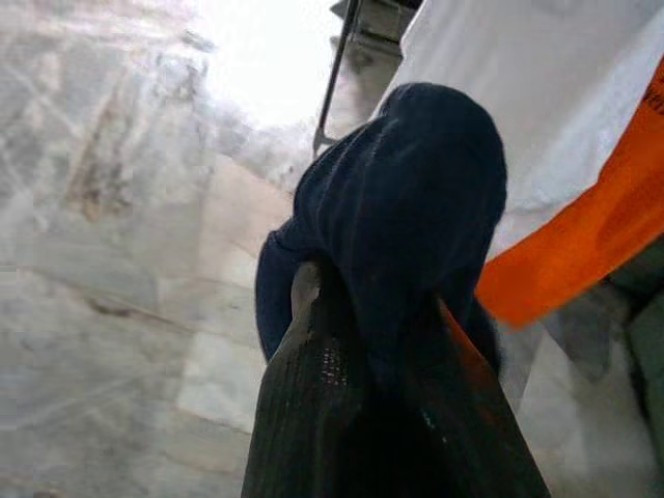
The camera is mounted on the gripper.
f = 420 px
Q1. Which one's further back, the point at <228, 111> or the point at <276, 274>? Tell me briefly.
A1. The point at <228, 111>, by depth.

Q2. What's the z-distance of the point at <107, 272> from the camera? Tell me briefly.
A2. Somewhere near 82.4 cm.

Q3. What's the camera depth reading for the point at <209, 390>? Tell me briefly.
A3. Close to 73.8 cm.

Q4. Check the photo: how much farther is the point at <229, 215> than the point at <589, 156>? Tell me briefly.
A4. About 47.3 cm.

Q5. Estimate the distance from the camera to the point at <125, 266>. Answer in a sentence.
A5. It's roughly 83.8 cm from the lens.

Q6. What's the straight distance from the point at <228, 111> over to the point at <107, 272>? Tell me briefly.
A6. Around 57.2 cm, point to point.

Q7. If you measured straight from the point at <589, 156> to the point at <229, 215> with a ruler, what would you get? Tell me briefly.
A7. 71.4 cm

